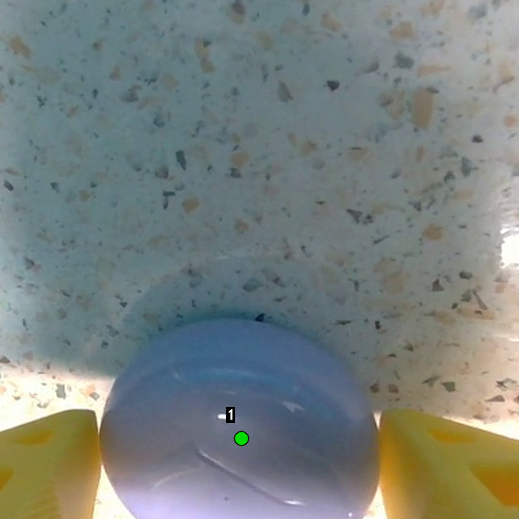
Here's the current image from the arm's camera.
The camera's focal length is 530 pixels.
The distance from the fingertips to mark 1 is 1.0 centimeters.
